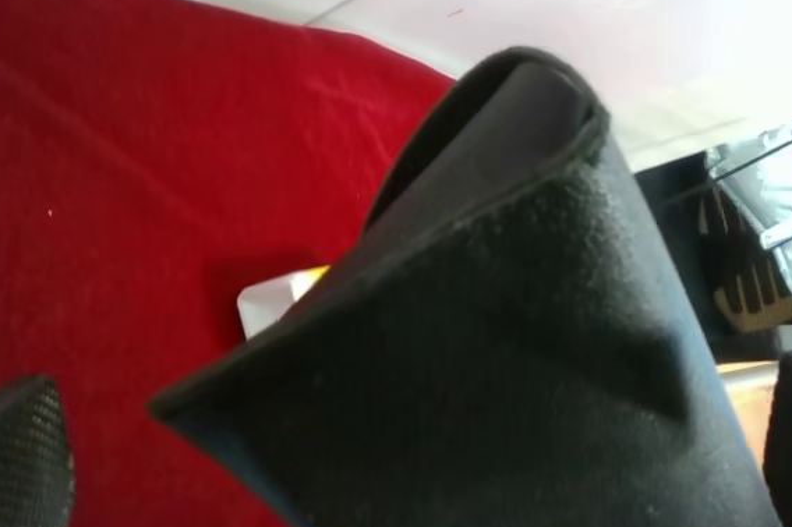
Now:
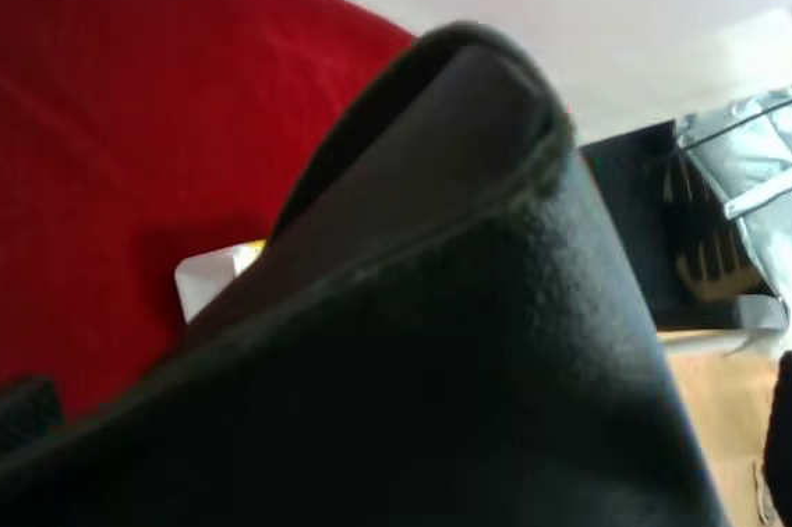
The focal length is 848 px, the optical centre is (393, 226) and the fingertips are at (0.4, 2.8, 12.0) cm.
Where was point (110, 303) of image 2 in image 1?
[182, 327]
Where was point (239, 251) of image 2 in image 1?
[295, 277]
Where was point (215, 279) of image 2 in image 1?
[273, 303]
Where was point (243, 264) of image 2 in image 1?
[299, 288]
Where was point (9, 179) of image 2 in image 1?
[90, 217]
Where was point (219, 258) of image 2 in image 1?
[277, 285]
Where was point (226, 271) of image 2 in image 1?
[284, 295]
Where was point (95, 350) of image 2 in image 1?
[170, 371]
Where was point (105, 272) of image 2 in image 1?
[176, 300]
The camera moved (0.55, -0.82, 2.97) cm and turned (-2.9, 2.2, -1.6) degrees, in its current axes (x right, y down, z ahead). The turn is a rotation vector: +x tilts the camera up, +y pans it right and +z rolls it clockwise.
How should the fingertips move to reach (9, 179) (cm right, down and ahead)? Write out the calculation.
Same point in image 1: (90, 217)
Lens distortion: small
Corrected for the turn = (90, 217) rotated by (2.9, -2.2, 1.6) degrees = (53, 164)
Disparity in x = 53 - 9 = 44 px
Pixels from centre = 53 - 393 = -340 px
Depth = (focal length · move right - pixels from centre · move ahead) / disparity = (848 · 0.55 - (-340) · 2.97) / 44 = (466.4 - (-1009.8)) / 44 = 1476.2 / 44 = 33.6 cm
Right of the camera ≈ -15.0 cm
Down from the camera ≈ -1.8 cm
Offset = (right, down, depth) - fingertips = (-15.0, -1.8, 33.6) - (0.4, 2.8, 12.0) = (-15.4, -4.6, 21.6) cm
Is that point where the fingertips would close? no
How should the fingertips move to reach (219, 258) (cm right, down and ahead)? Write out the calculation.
Same point in image 1: (277, 285)
Lens distortion: small
Corrected for the turn = (277, 285) rotated by (2.9, -2.2, 1.6) degrees = (243, 238)
Disparity in x = 243 - 219 = 24 px
Pixels from centre = 243 - 393 = -150 px
Depth = (focal length · move right - pixels from centre · move ahead) / disparity = (848 · 0.55 - (-150) · 2.97) / 24 = (466.4 - (-445.5)) / 24 = 911.9 / 24 = 38.0 cm
Right of the camera = (x - centre x) · depth / focal length = (219 - 393) · 38.0 / 848 = -7.8 cm
Down from the camera = (y - centre y) · depth / focal length = (258 - 226) · 38.0 / 848 = 1.4 cm
Offset = (right, down, depth) - fingertips = (-7.8, 1.4, 38.0) - (0.4, 2.8, 12.0) = (-8.2, -1.4, 26.0) cm
Is that point where the fingertips would close? no
